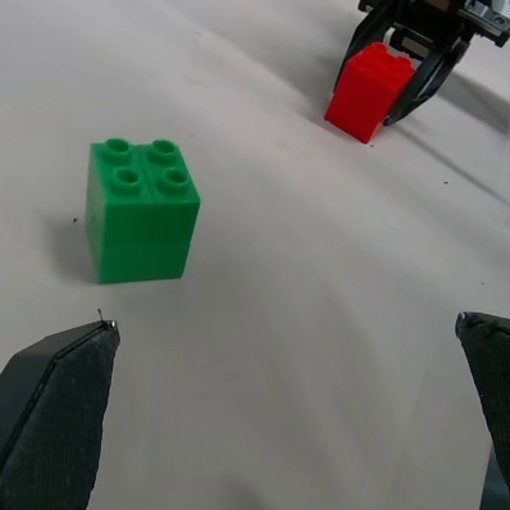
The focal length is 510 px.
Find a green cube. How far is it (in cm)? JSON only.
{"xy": [142, 210], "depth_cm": 15.8}
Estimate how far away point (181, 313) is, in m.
0.177
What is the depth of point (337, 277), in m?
0.212
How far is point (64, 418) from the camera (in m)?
0.074
